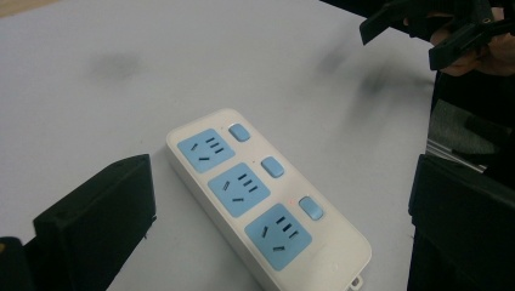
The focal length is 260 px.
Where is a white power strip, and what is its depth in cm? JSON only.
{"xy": [301, 247], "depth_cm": 16.9}
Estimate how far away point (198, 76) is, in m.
0.307
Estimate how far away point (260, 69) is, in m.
0.336
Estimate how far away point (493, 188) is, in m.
0.063
